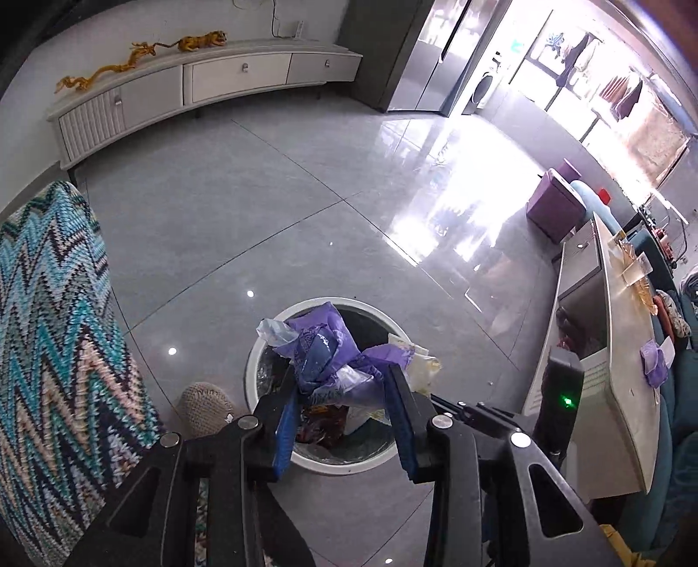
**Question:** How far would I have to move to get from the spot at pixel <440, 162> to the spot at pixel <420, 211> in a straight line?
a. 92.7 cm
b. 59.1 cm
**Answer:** b

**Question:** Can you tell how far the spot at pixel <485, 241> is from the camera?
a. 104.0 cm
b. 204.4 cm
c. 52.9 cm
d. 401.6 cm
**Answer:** a

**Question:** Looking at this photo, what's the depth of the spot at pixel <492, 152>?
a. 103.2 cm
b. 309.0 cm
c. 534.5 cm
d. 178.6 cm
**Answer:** d

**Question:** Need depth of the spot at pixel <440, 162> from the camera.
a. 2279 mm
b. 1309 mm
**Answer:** b

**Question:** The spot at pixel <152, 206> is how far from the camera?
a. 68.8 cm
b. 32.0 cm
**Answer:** a

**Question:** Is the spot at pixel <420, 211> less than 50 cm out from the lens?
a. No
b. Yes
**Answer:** a

